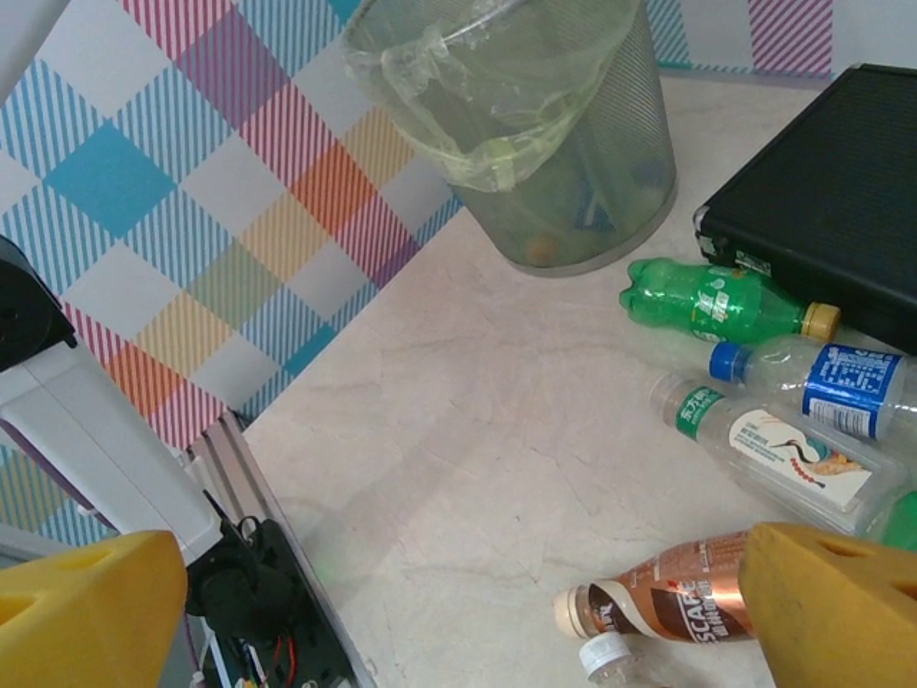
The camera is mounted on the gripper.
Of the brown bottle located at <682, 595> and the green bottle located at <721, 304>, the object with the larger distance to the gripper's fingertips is the green bottle.
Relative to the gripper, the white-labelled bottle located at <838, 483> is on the right.
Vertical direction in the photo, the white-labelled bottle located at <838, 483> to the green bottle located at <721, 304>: up.
